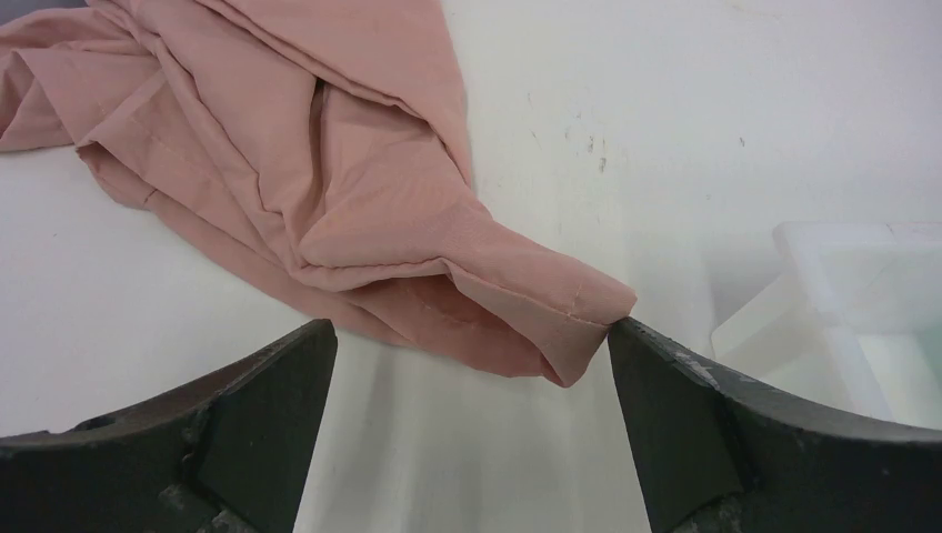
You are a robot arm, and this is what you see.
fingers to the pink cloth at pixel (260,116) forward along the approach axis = 12cm.
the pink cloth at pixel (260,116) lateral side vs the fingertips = Left.
